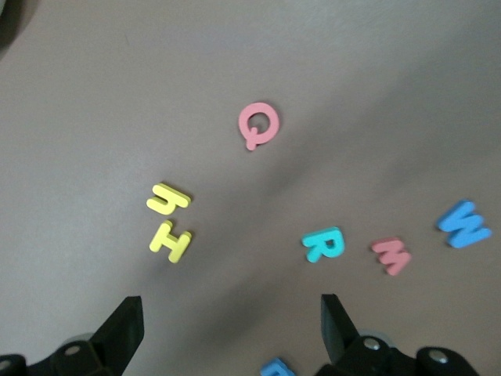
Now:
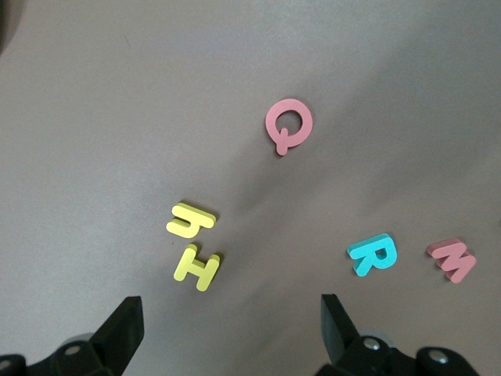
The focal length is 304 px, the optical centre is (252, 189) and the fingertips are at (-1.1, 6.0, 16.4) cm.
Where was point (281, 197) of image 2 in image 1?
[248, 187]
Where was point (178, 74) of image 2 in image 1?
[168, 71]
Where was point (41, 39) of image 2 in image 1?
[50, 33]
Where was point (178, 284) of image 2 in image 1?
[153, 255]
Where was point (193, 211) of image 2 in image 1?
[171, 191]
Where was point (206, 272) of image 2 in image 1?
[178, 246]
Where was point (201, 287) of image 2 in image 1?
[173, 258]
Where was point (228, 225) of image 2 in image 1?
[201, 207]
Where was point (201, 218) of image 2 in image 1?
[177, 198]
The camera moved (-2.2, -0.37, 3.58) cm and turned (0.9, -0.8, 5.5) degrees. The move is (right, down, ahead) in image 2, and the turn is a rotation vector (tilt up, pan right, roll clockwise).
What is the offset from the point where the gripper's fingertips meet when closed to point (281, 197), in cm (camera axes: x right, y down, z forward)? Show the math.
Same point in image 1: (248, 187)
Lens distortion: small
With the camera's turn undone = (248, 187) rotated by (-0.9, 0.8, -5.5) degrees = (252, 192)
Shift in x = 252 - 281 = -29 px
Pixels from centre = 252 - 252 = 0 px
Depth = (focal length · move right - pixels from centre · move ahead) / shift = (304 · (-2.2) - 0 · 3.58) / (-29) = (-668.8 - 0) / (-29) = -668.8 / (-29) = 23.1 cm
Right of the camera = (x - centre x) · depth / focal length = (281 - 252) · 23.1 / 304 = 2.2 cm
Down from the camera = (y - centre y) · depth / focal length = (197 - 189) · 23.1 / 304 = 0.6 cm
From the fingertips = (right, down, depth) - fingertips = (2.2, 0.6, 23.1) - (-1.1, 6.0, 16.4) = (3.3, -5.4, 6.7) cm
If I closed now, would that point be between the fingertips? no
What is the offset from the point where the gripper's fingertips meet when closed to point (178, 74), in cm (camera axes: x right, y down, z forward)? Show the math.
Same point in image 1: (168, 71)
Lens distortion: small
With the camera's turn undone = (168, 71) rotated by (-0.9, 0.8, -5.5) degrees = (162, 85)
Shift in x = 162 - 178 = -16 px
Pixels from centre = 162 - 252 = -90 px
Depth = (focal length · move right - pixels from centre · move ahead) / shift = (304 · (-2.2) - (-90) · 3.58) / (-16) = (-668.8 - (-322.2)) / (-16) = -346.6 / (-16) = 21.7 cm
Right of the camera = (x - centre x) · depth / focal length = (178 - 252) · 21.7 / 304 = -5.3 cm
Down from the camera = (y - centre y) · depth / focal length = (74 - 189) · 21.7 / 304 = -8.2 cm
From the fingertips = (right, down, depth) - fingertips = (-5.3, -8.2, 21.7) - (-1.1, 6.0, 16.4) = (-4.2, -14.2, 5.3) cm
If I closed now, would that point be between the fingertips? no
